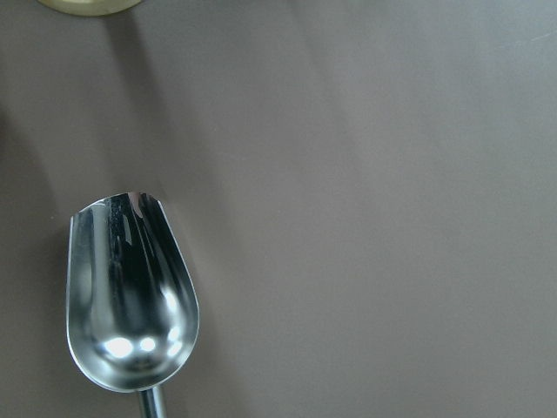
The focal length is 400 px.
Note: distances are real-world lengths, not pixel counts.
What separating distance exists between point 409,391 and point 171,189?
0.270 meters

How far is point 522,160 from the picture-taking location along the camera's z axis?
352 millimetres

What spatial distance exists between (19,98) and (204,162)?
0.156 m

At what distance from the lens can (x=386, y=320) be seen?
350mm

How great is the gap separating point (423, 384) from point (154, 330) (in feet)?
0.771

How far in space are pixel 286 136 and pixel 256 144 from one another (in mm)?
27

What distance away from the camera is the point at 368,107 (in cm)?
34.3

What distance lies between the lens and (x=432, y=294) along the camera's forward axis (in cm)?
35.2

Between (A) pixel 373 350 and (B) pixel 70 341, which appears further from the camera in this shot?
(A) pixel 373 350

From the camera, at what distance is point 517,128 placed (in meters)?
0.351

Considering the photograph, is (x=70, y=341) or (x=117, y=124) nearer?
(x=70, y=341)

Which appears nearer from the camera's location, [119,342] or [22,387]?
[119,342]

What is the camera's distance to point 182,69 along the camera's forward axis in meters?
0.332

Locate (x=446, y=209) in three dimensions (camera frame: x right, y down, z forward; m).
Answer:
(0.144, 0.001, 0.350)

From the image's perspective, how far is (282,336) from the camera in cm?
34.4

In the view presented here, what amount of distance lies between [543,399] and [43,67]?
20.37 inches

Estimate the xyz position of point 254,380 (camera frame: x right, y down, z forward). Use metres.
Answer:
(-0.021, 0.148, 0.344)

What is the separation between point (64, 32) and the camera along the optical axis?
32.5 centimetres

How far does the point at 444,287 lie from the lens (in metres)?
0.352

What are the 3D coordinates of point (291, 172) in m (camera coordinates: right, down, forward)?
(0.010, -0.030, 0.340)

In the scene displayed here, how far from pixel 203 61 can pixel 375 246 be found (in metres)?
0.213
